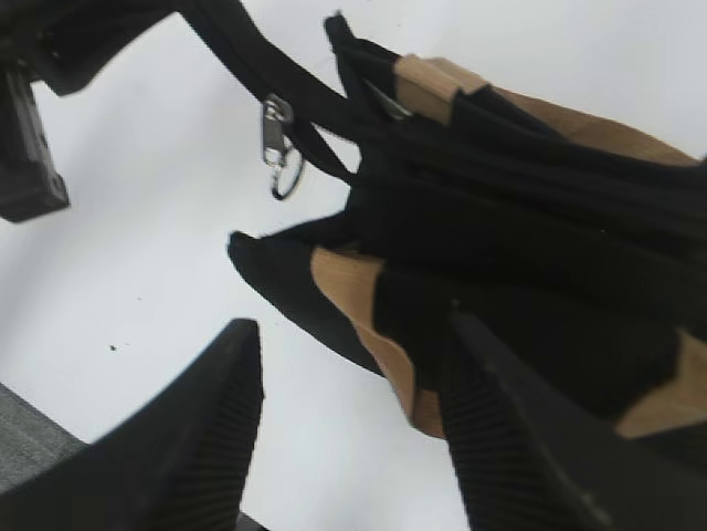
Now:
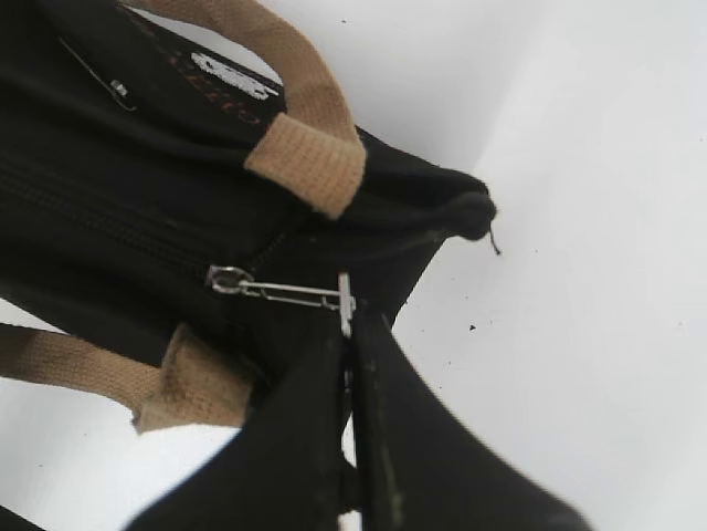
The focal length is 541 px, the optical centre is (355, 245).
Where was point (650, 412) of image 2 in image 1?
out of view
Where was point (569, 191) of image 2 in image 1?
out of view
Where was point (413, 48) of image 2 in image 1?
[670, 122]
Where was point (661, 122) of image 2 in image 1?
out of view
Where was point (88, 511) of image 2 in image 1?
out of view
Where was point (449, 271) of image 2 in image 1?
out of view
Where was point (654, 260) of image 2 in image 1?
out of view
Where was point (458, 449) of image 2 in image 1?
on the gripper
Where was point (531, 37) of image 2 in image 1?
out of view
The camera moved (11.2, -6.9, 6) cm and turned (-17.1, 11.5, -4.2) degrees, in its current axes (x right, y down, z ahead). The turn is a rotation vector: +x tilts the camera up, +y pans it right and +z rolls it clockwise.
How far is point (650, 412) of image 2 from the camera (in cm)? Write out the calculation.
In image 1: out of view, so can't triangulate
Depth by eye ≈ 33.0 cm
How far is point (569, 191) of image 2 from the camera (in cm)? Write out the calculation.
In image 1: out of view, so can't triangulate
Depth by eye ≈ 30.9 cm
